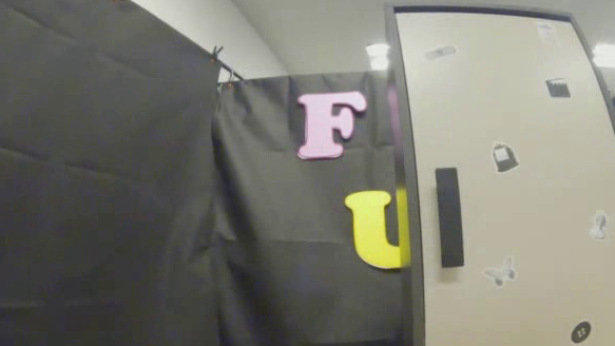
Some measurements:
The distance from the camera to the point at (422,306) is 43 centimetres.
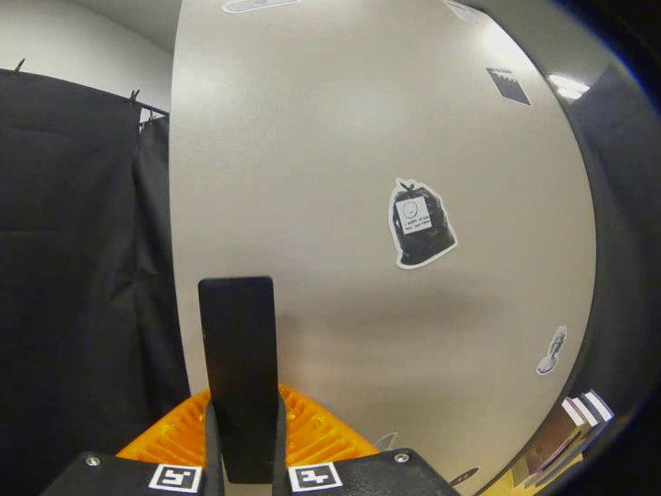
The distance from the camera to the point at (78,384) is 34 centimetres.
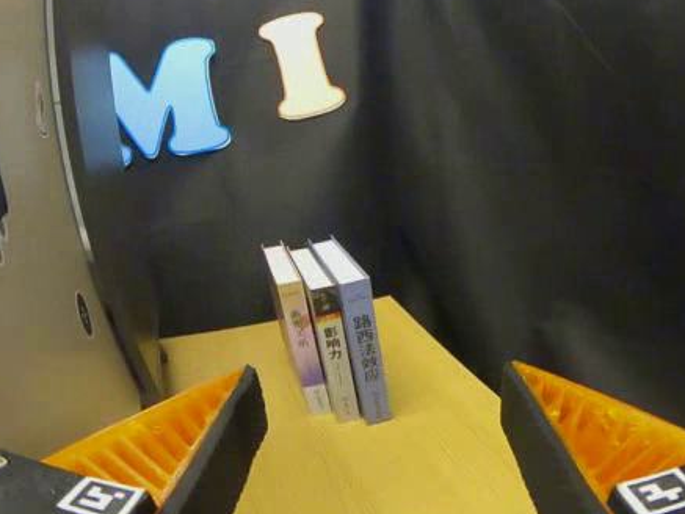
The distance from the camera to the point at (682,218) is 61 centimetres.
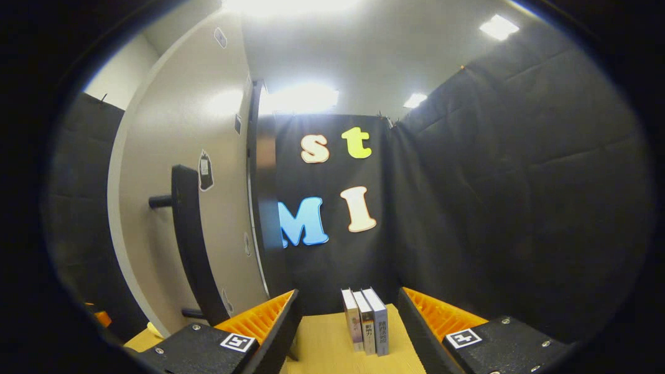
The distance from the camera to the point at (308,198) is 114 centimetres.
